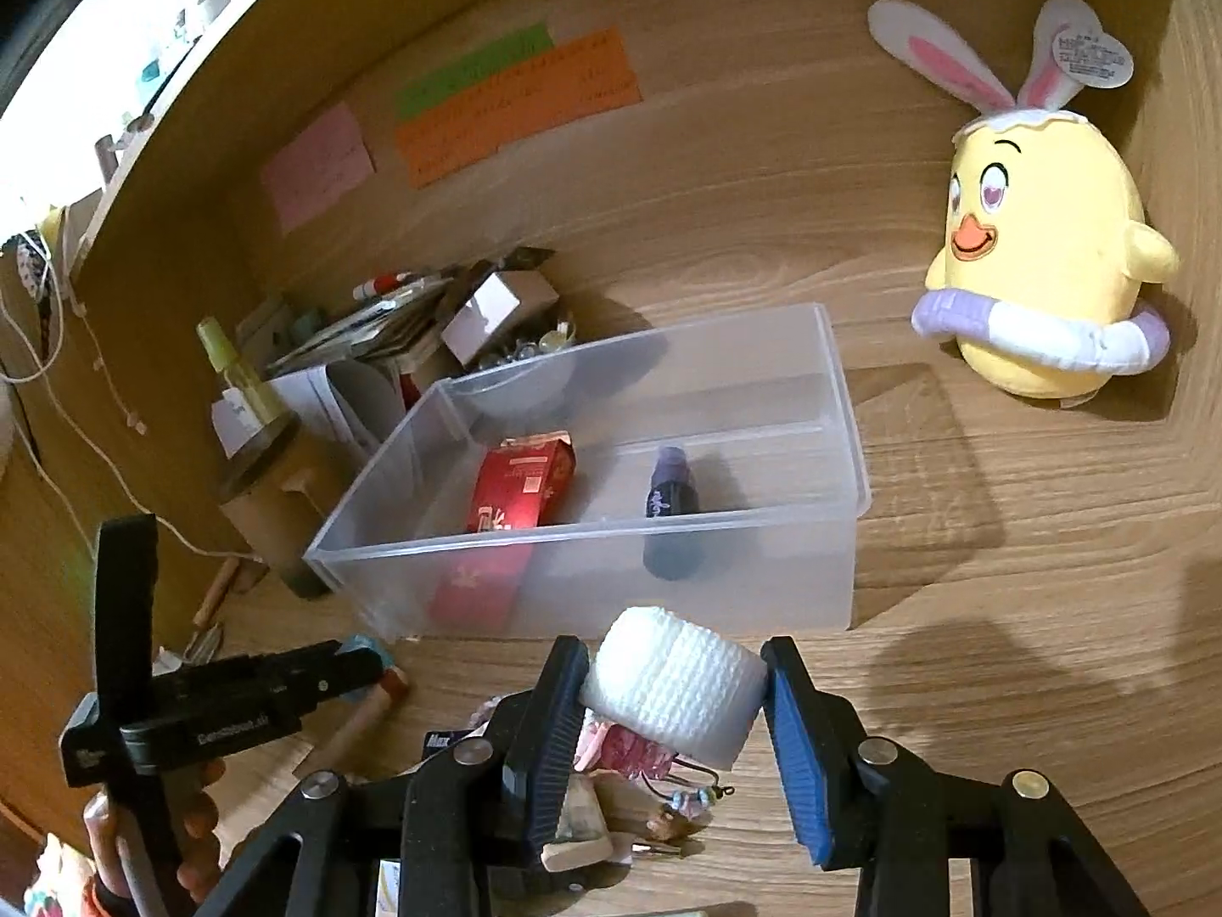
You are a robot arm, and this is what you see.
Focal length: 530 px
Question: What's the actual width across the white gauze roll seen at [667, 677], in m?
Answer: The white gauze roll seen at [667, 677]: about 0.034 m.

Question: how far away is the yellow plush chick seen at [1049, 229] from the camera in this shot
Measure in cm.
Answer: That's 17.5 cm.

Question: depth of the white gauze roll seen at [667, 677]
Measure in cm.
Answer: The white gauze roll seen at [667, 677] sits about 9.9 cm away.

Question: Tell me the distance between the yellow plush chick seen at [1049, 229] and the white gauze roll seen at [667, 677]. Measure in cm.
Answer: Around 26.5 cm, point to point.

